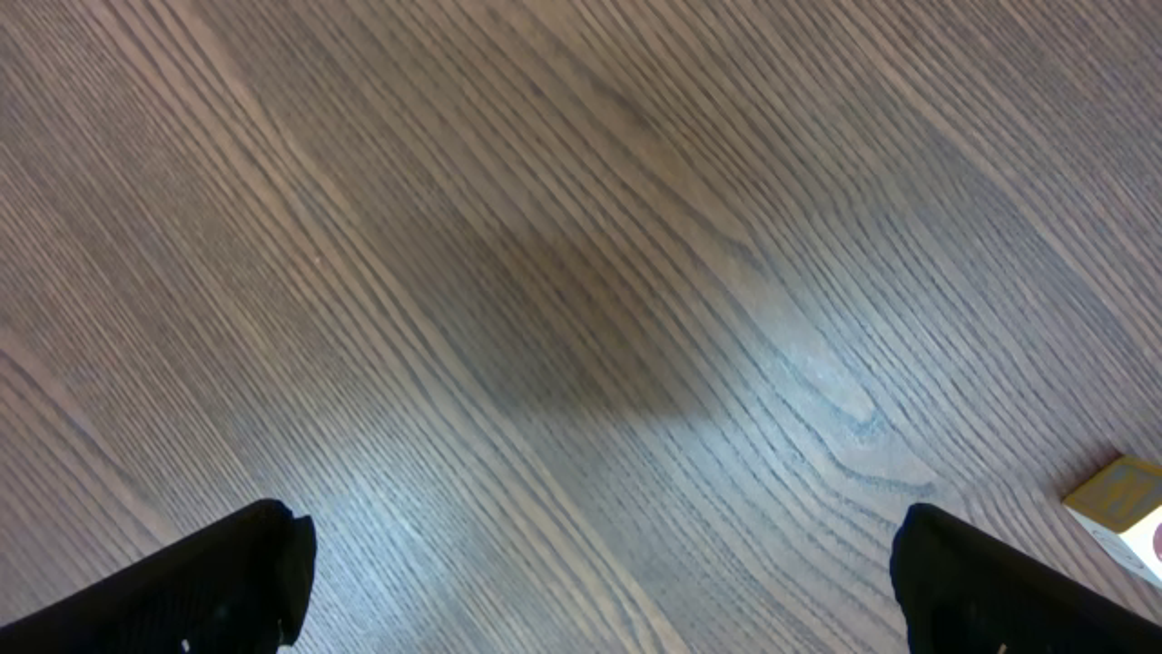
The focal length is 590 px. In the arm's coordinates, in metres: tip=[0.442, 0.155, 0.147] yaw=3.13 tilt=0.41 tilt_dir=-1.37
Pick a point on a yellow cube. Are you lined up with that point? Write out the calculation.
Yellow cube: at (1115, 502)
Going straight down, the gripper lands at: (613, 388)
Offset right in the image ≈ 0.182 m
Offset up in the image ≈ -0.033 m
Image right, in the arm's axes = (cos(yaw), sin(yaw)) = (cos(3.13), sin(3.13)) = (-1.000, 0.012)
Image up, in the arm's axes = (-sin(yaw), cos(yaw)) = (-0.012, -1.000)
Move = offset right × image right + offset up × image up = 0.182 × (-1.000, 0.012) + (-0.033) × (-0.012, -1.000) = (-0.182, 0.035) m
Goal = tip + move = (0.442, 0.155) + (-0.182, 0.035) = (0.260, 0.190) m
Length of the move = √((-0.182)² + 0.035²) = 0.185 m
Lined up (within 0.02 m)? 0.185 ≥ 0.02, so no
